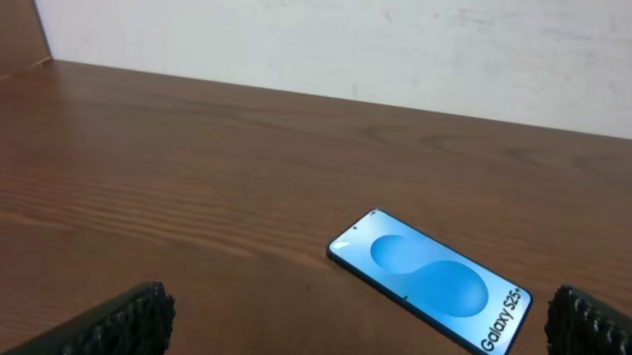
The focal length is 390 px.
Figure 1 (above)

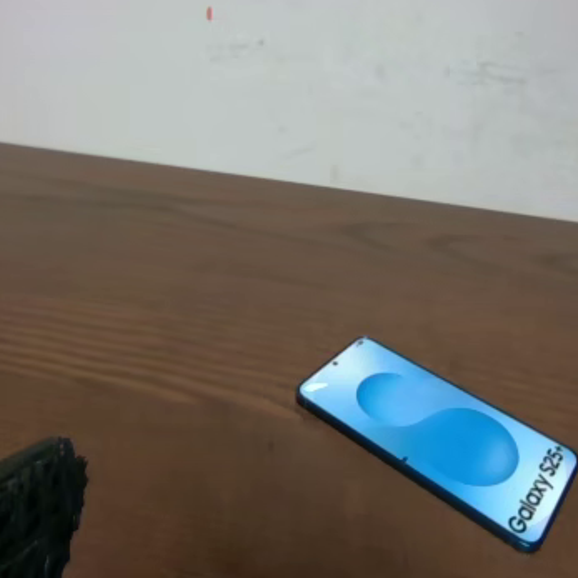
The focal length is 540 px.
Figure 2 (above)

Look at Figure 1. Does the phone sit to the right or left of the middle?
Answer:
Right.
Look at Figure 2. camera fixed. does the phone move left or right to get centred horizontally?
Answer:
Left.
